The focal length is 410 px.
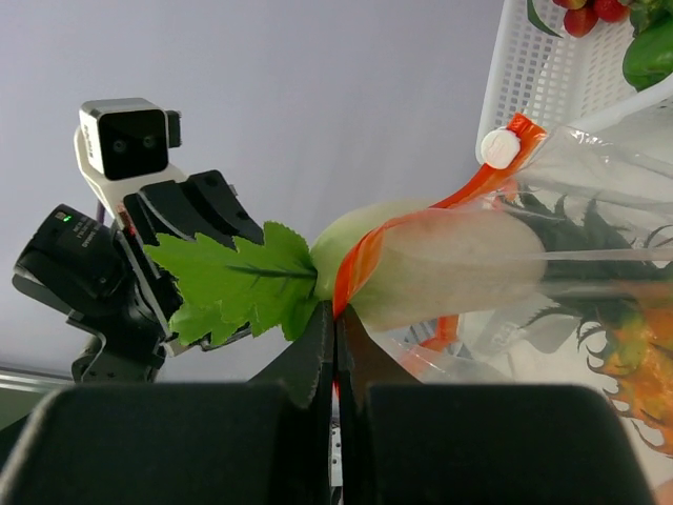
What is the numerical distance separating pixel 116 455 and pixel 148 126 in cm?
25.7

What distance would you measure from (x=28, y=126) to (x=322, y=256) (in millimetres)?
638

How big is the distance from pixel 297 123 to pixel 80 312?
0.423m

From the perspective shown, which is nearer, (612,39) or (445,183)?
(612,39)

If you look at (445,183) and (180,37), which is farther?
(445,183)

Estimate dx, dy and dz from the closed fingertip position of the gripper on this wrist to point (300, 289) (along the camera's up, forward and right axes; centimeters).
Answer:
(0.8, -0.1, -1.3)

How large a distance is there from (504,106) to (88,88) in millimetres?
556

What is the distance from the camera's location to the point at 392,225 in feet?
0.498

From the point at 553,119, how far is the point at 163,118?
446 mm

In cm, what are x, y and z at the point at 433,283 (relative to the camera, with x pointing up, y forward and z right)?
(-1.0, 15.8, 3.6)

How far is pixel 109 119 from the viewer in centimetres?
23.1

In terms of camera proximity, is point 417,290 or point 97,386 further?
point 417,290

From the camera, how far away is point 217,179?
0.259 metres

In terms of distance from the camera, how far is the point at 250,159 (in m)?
0.631

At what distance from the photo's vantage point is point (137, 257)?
0.240 meters

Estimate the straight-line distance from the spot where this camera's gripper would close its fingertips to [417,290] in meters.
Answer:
0.032

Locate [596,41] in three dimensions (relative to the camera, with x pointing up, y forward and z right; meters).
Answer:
(0.256, 0.483, 0.304)

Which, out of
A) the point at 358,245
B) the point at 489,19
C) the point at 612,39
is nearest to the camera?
the point at 358,245

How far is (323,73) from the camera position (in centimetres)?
59.2

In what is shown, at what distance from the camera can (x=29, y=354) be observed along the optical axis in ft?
2.393

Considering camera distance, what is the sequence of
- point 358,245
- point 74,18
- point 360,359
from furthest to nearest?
point 74,18, point 358,245, point 360,359

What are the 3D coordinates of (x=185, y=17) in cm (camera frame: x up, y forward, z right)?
(32.1, 54.5, -20.8)

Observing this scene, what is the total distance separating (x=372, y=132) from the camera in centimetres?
63.5

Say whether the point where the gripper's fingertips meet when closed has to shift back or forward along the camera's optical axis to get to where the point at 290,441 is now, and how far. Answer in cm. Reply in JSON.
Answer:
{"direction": "back", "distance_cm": 10.7}

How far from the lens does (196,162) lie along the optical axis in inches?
24.50

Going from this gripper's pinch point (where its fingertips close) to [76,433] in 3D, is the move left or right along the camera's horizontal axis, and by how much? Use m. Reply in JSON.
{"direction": "left", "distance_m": 0.019}

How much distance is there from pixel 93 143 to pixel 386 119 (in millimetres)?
468
